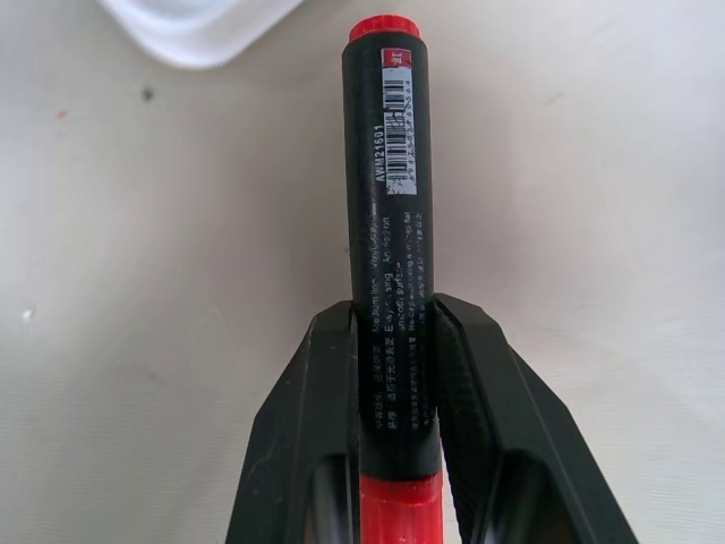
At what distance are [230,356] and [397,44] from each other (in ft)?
0.27

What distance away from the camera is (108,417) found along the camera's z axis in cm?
11.4

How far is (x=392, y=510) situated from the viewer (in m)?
0.09

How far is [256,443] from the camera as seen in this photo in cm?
6.0

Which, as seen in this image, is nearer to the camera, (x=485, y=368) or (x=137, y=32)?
(x=485, y=368)

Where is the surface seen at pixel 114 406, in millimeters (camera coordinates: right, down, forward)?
(-62, 35, 114)

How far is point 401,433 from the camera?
8.3 centimetres

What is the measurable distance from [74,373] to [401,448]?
8.8 centimetres

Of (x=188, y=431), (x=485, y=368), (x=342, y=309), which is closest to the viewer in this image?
(x=485, y=368)

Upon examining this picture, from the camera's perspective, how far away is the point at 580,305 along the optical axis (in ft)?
0.38

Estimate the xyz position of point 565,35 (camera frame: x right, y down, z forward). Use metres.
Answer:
(0.057, -0.064, 0.120)

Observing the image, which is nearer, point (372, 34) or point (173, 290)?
point (372, 34)

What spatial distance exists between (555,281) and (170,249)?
102 millimetres

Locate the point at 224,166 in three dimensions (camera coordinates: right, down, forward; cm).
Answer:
(-3.4, -2.8, 11.6)

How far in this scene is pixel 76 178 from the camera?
0.390 feet

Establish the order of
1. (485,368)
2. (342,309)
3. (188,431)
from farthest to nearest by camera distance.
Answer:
(188,431) → (342,309) → (485,368)

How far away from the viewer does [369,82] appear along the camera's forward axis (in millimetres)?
84

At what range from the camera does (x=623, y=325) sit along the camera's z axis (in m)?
0.12

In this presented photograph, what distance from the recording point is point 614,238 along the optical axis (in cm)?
11.9

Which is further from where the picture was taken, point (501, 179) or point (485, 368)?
point (501, 179)

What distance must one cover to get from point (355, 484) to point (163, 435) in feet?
0.24

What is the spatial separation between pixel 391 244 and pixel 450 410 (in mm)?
31

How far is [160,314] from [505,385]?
0.09 metres
